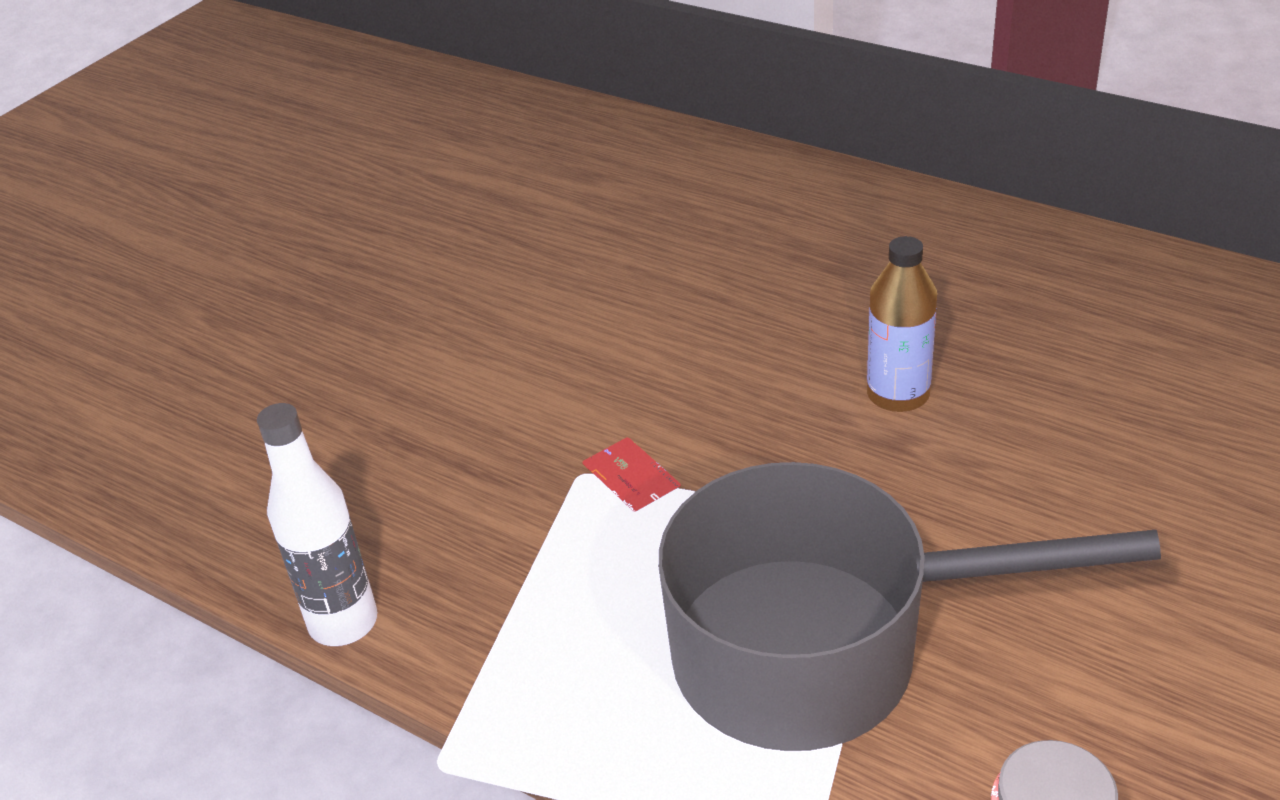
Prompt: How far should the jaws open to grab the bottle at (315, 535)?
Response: About 0.06 m.

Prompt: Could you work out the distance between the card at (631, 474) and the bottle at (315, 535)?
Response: About 0.32 m.

